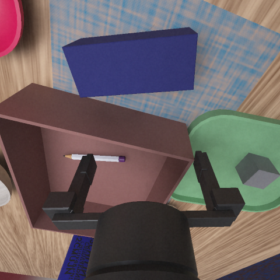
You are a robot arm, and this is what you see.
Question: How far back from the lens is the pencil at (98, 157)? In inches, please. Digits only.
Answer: 9.8

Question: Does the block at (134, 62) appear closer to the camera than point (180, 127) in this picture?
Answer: Yes

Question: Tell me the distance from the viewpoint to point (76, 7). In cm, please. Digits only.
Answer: 14.9

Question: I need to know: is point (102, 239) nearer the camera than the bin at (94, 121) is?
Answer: Yes

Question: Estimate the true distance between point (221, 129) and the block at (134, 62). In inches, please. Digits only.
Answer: 5.6

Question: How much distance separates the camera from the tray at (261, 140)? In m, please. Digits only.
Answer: 0.214

